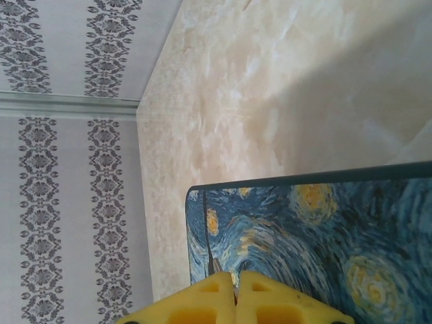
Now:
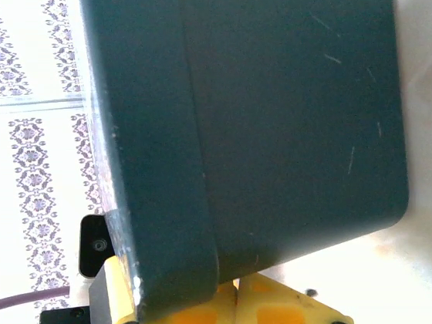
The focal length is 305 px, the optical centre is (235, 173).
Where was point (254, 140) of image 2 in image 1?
out of view
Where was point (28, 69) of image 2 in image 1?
[53, 72]
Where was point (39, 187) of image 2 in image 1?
[44, 197]
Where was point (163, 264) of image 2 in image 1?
out of view
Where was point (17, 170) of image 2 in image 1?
[23, 174]
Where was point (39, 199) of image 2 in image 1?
[43, 211]
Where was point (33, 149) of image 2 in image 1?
[43, 153]
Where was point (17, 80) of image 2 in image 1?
[38, 79]
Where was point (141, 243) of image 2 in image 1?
out of view
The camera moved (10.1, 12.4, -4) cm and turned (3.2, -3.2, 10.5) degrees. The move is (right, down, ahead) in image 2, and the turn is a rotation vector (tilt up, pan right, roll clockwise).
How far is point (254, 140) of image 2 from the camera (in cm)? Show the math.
In image 1: out of view, so can't triangulate
Depth ≈ 6.5 cm
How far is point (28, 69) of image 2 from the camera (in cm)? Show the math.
In image 1: (53, 72)
Lens distortion: small
Corrected for the turn = (53, 72) rotated by (-3.2, 3.2, -10.5) degrees = (65, 125)
Disparity in y = 125 - 69 = 56 px
Pixels from centre = 125 - 173 = -48 px
Depth = (focal length × move down - pixels from centre × move ahead) / disparity = (305 × 12.4 - (-48) × (-4)) / 56 = (3782 - 192) / 56 = 3590 / 56 = 64.1 cm
